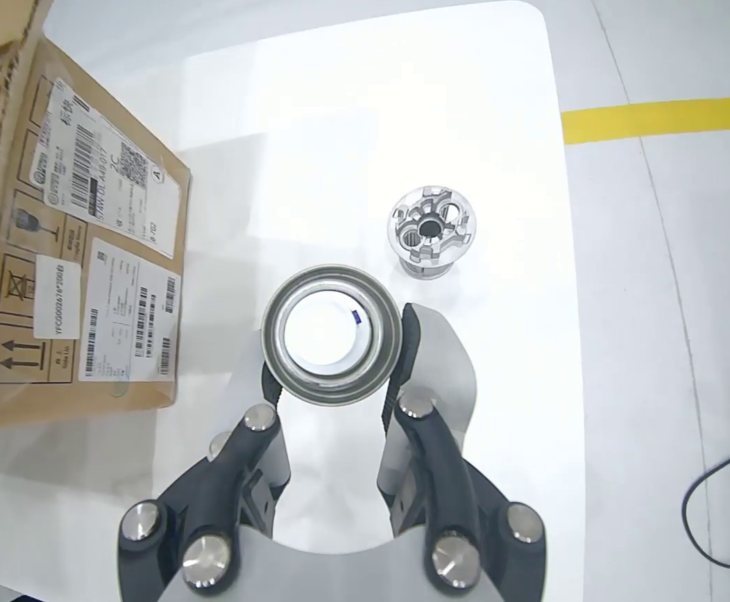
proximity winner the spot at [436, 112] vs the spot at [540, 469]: the spot at [540, 469]
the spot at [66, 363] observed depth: 20 cm
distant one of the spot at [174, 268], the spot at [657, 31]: the spot at [657, 31]
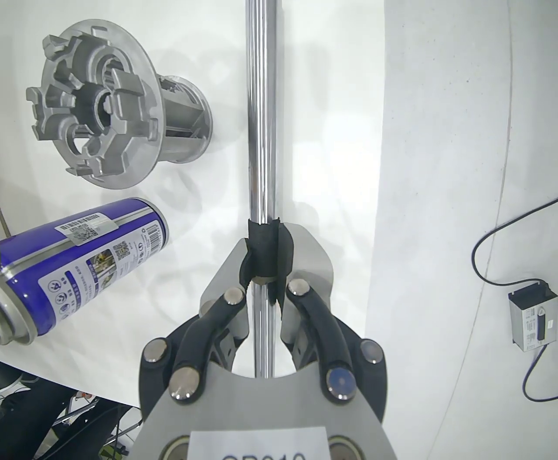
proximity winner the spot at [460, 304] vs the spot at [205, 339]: the spot at [205, 339]
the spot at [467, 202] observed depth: 57 cm
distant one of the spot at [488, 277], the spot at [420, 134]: the spot at [488, 277]
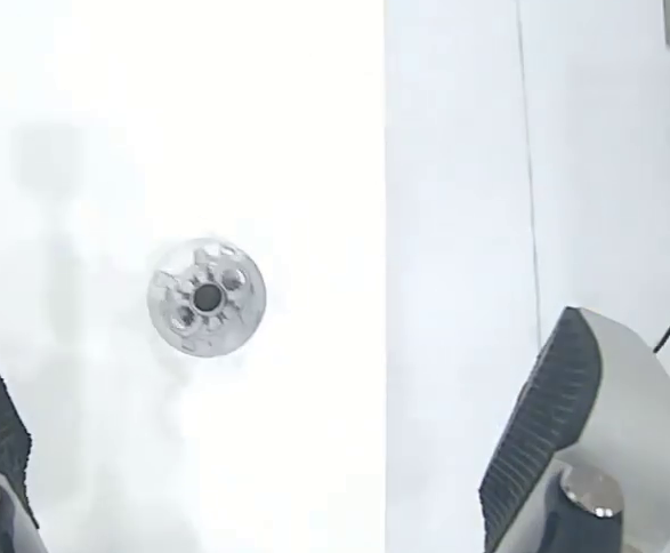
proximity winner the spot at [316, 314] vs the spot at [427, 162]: the spot at [316, 314]
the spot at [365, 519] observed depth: 35 cm
